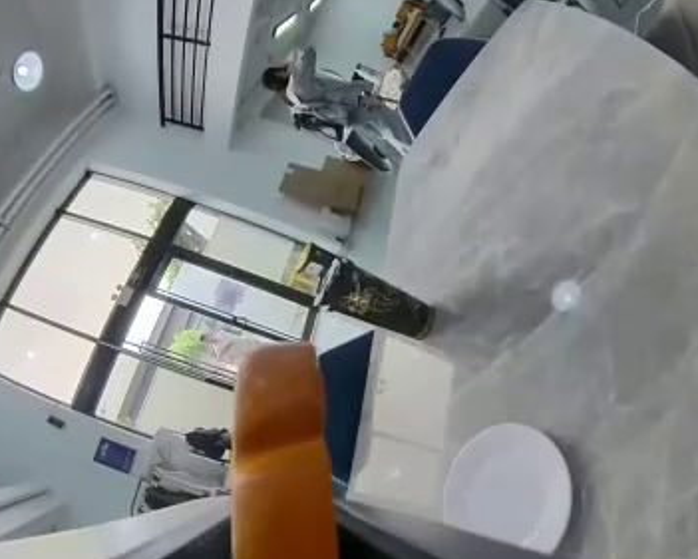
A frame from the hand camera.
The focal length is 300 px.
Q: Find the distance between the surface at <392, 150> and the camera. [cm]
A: 242.5 cm.
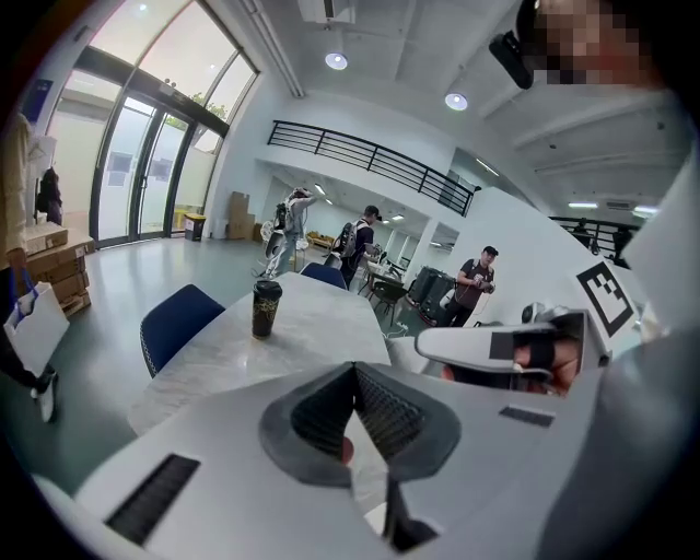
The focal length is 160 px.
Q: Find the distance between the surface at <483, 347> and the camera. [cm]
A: 9.5 cm.
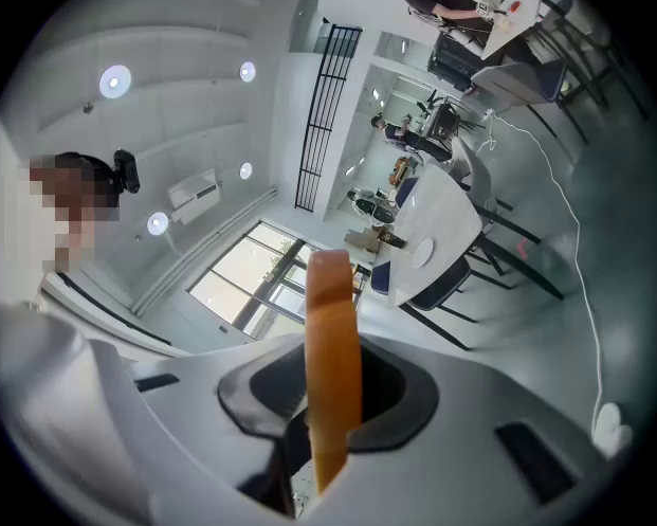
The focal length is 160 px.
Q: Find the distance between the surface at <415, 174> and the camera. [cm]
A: 508.6 cm.
